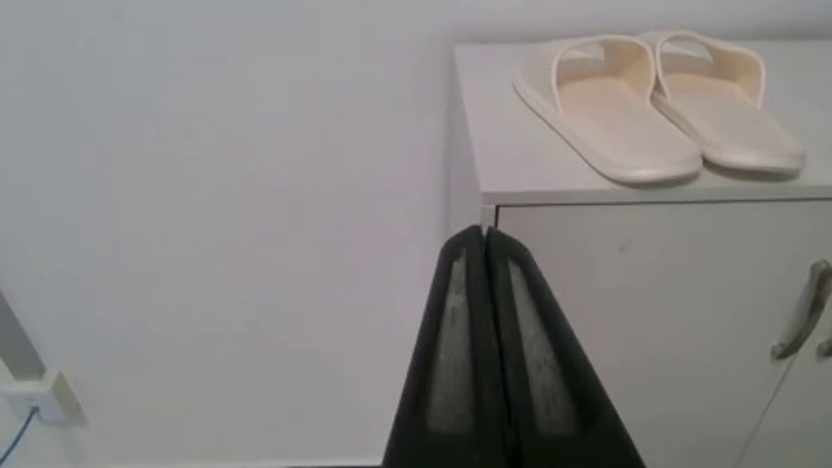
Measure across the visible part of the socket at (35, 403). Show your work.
True size ≈ 7.0 cm
Edges: (14, 411), (72, 392)
Apparent size = √((72 - 14)² + (411 - 392)²) = 61 px
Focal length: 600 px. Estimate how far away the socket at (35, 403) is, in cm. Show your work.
Depth = focal length × true size / apparent size = 600 × 7.0 / 61 = 68.9 cm
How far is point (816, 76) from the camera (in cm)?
44.6
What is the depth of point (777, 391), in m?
0.420
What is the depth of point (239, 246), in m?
0.594
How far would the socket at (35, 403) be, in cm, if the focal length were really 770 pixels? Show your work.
Depth = focal length × true size / apparent size = 770 × 7.0 / 61 = 88.4 cm
